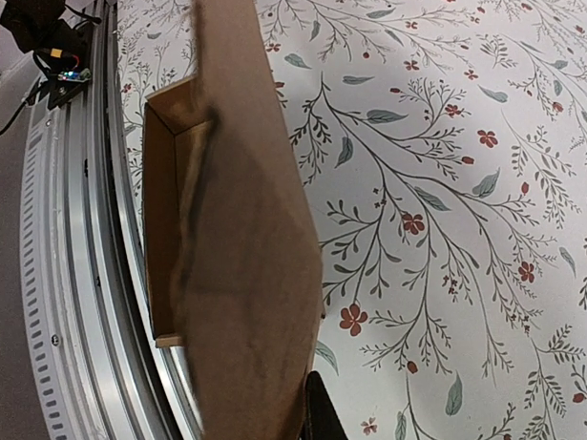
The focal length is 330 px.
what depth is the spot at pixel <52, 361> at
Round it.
22cm

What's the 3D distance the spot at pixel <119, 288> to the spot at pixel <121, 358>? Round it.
6cm

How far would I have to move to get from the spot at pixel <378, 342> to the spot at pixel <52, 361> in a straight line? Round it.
27cm

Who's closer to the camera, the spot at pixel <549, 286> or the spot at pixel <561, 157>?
the spot at pixel <549, 286>

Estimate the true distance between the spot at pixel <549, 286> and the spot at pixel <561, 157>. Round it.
11cm

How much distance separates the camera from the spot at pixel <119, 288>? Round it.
23cm

